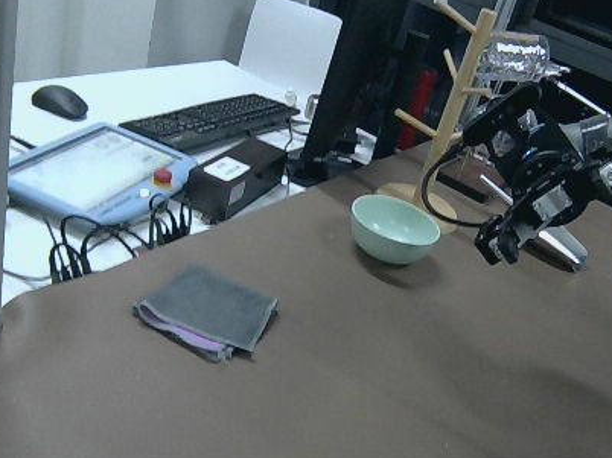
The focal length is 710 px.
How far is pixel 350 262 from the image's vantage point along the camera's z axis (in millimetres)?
996

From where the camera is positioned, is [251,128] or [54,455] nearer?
[54,455]

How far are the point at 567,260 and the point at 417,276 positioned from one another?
1.002 ft

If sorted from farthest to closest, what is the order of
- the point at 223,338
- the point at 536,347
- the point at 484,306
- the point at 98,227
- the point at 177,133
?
the point at 177,133
the point at 98,227
the point at 484,306
the point at 536,347
the point at 223,338

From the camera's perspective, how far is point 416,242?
1.029m

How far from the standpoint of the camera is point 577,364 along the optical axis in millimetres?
902

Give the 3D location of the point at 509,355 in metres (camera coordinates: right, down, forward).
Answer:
(0.259, 0.161, 0.883)

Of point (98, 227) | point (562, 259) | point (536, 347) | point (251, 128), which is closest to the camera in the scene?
point (536, 347)

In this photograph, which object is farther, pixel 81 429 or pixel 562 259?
pixel 562 259

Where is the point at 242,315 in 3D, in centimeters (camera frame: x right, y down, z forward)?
(-7.1, 9.9, 81.1)

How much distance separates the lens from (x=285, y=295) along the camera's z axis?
34.67 inches

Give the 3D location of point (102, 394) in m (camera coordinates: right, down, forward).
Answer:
(-0.187, 0.154, 0.669)

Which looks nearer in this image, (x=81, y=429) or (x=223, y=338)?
(x=81, y=429)

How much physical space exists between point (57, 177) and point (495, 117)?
2.425ft

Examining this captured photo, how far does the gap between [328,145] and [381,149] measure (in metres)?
0.184

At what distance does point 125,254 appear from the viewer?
1022 millimetres

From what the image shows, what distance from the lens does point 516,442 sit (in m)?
0.741

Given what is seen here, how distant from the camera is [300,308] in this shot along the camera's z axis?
86.6cm

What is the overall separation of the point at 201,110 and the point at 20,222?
0.588 m

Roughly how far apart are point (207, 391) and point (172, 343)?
0.077m

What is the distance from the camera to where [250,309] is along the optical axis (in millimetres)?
824

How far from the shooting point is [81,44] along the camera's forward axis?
270.8 centimetres

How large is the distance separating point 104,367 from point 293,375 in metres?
0.190
